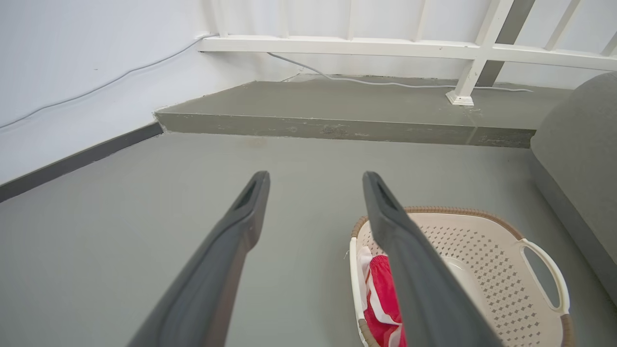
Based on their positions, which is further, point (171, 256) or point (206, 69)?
point (206, 69)

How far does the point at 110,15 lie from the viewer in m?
0.56

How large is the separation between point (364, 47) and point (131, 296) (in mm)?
836

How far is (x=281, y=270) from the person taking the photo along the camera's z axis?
484mm

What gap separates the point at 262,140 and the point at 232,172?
0.16 m

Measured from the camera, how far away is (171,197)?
2.035 ft

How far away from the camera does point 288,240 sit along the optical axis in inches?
20.83

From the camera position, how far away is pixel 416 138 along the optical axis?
2.458 ft

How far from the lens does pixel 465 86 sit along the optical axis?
2.498 feet

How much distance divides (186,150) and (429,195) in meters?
0.73

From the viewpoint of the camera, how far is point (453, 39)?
89.2 cm

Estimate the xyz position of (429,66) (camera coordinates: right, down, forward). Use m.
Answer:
(0.499, -0.407, 0.957)

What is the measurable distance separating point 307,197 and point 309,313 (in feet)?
0.88

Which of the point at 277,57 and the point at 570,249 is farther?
the point at 277,57

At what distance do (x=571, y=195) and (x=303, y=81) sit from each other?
826 mm

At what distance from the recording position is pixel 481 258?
17.37 inches

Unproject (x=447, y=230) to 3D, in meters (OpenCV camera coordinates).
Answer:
(0.264, 0.124, 0.443)

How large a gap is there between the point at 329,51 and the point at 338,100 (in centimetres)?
16.2

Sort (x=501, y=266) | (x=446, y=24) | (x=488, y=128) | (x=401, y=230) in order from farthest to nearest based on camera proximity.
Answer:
(x=446, y=24) > (x=488, y=128) > (x=501, y=266) > (x=401, y=230)

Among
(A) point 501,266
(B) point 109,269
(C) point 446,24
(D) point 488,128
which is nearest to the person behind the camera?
(A) point 501,266

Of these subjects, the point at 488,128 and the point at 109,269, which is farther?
the point at 488,128

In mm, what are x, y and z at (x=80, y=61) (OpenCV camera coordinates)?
(-590, -270, 581)

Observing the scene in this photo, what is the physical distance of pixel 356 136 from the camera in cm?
76.4
